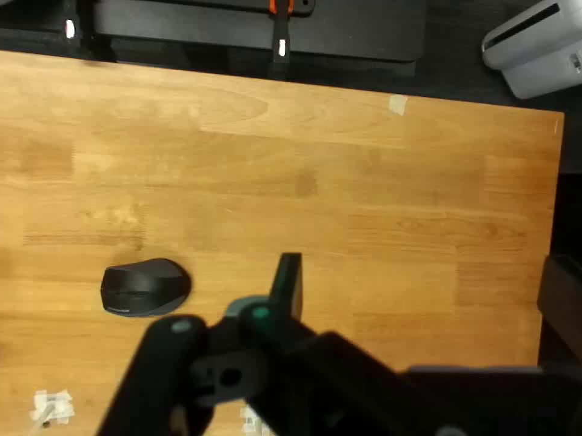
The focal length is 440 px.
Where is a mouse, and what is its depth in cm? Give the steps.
Pixel: (146, 286)
Opposite edges: (142, 262), (149, 315)
Size in the image = √((149 − 142)² + (315 − 262)²) = 53 px
Actual size ≈ 6.4 cm
Distance from the camera = focal length × actual size ÷ size in the image = 440 × 6.4 ÷ 53 = 53.1 cm
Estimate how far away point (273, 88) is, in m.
0.56
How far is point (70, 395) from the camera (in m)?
0.55
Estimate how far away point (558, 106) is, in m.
1.48
